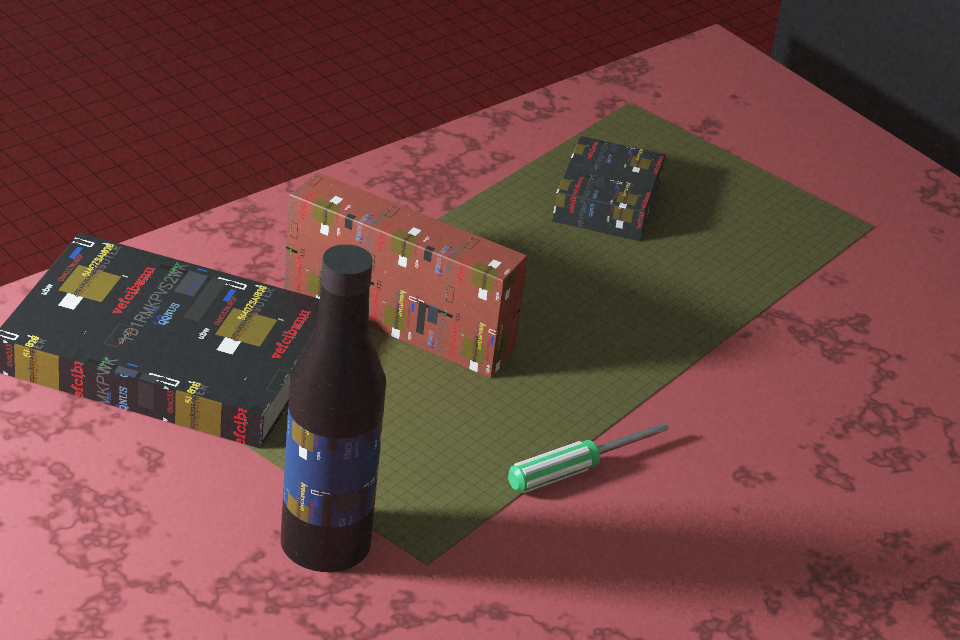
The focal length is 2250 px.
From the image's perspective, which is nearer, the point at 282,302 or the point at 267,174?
the point at 282,302

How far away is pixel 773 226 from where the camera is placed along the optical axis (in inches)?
71.91

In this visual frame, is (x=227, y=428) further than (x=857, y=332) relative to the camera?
No

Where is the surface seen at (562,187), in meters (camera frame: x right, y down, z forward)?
(0.066, -0.106, 1.789)

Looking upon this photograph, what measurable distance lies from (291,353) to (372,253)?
0.327 feet

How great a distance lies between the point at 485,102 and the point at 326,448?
6.563 feet

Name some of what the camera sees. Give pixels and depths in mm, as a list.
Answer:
- screwdriver (568, 460): 1544 mm

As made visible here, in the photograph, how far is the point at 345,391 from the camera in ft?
4.507

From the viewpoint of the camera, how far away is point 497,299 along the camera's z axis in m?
1.592

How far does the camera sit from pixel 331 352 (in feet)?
4.482

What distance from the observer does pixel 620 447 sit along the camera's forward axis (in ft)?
5.214

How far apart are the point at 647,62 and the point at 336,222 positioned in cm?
48.8

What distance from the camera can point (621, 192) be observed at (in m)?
1.791

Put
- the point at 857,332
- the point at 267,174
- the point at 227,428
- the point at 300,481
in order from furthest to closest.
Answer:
the point at 267,174, the point at 857,332, the point at 227,428, the point at 300,481

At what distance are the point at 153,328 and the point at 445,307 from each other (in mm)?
209

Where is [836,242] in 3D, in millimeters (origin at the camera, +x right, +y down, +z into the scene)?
(289, -63, 1817)

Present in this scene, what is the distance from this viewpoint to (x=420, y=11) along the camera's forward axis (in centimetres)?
354.7

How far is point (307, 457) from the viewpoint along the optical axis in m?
1.406
